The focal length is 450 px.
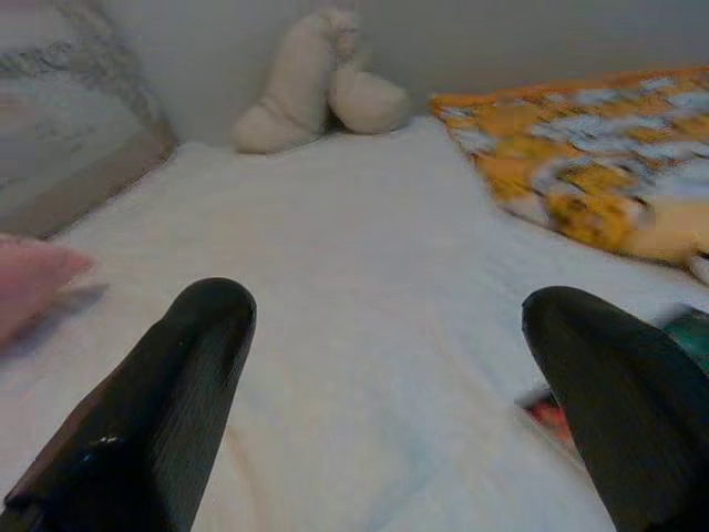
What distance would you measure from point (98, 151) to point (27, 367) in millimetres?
638

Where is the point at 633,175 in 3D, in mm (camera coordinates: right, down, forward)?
(403, -137, 661)

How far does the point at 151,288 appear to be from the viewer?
0.601m

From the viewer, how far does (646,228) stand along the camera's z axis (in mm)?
494

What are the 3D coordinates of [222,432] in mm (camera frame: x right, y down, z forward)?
(-27, 33, 90)

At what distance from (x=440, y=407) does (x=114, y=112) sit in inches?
41.67

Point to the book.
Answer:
(547, 409)

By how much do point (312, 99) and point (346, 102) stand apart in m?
0.083

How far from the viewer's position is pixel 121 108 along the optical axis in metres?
1.085

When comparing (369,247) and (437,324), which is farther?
(369,247)

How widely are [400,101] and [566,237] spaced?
672mm

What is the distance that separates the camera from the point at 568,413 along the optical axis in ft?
0.292

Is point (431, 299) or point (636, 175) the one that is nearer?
point (431, 299)

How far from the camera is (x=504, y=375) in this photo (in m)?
0.382

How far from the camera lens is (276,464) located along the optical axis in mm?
339

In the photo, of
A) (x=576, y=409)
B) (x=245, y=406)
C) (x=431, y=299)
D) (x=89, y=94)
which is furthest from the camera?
(x=89, y=94)

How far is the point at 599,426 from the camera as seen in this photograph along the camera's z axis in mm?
78

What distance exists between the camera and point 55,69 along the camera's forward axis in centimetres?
92.8
